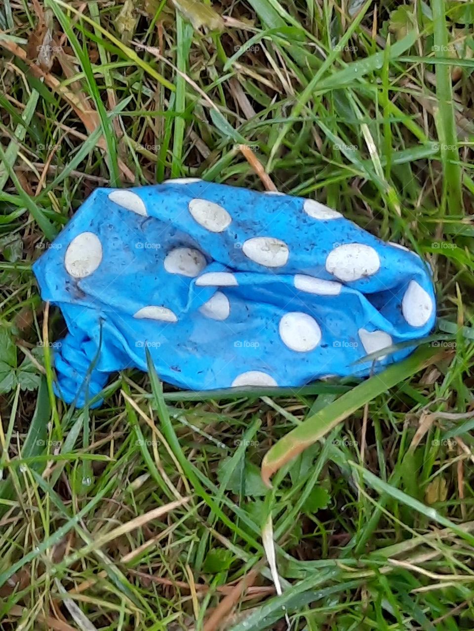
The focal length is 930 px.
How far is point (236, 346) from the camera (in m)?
0.241
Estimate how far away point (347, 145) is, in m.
0.236
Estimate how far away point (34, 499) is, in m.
0.239
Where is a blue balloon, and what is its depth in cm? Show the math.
Pixel: (226, 292)
Endpoints: (40, 282), (431, 297)
Size in pixels = sqrt((431 - 40)^2 + (297 - 282)^2) = 391 px
Real size ≈ 10.0 cm
Distance = focal length * real size / size in pixels = 930 * 10.0 / 391 = 23.8 cm
